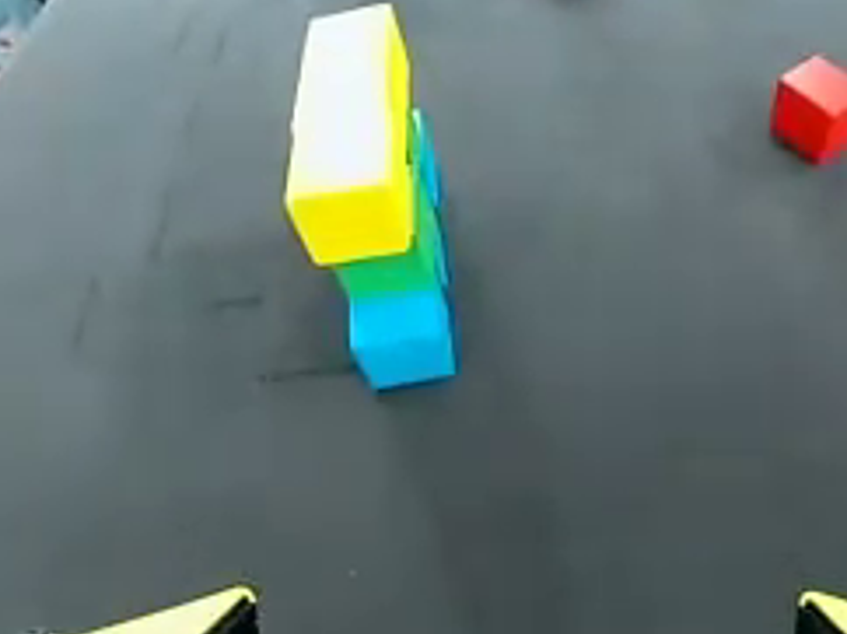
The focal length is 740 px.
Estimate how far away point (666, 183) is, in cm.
29.9
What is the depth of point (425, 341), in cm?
24.4
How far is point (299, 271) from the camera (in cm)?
29.5
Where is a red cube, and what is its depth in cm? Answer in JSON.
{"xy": [820, 106], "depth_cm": 27.4}
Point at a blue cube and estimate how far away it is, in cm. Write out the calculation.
Pixel: (400, 334)
Endpoints: (351, 346), (452, 335)
Size in the image = sqrt((452 - 351)^2 + (346 - 335)^2) = 102 px
Physical size: about 3.4 cm
Distance from the camera = focal length * physical size / size in the image = 740 * 3.4 / 102 = 24.7 cm
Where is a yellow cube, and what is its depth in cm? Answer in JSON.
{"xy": [344, 127], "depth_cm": 20.7}
